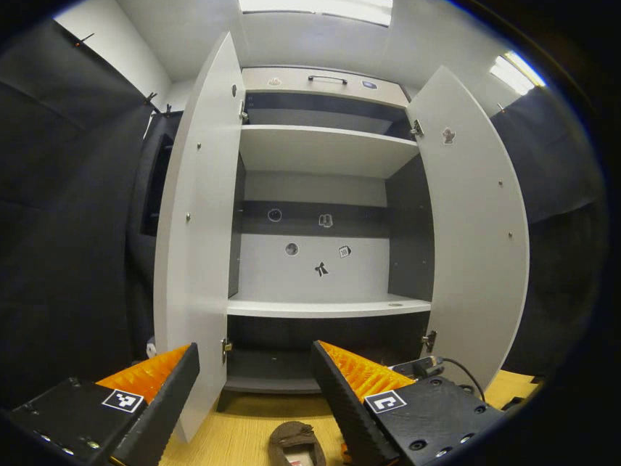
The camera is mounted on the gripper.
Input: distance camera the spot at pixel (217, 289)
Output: 38.5cm
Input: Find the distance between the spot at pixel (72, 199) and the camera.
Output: 55.4cm
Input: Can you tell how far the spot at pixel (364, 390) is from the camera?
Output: 8.5cm
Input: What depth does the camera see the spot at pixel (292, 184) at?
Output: 81.8cm
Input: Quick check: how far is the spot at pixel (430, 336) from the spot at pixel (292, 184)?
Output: 70.0cm
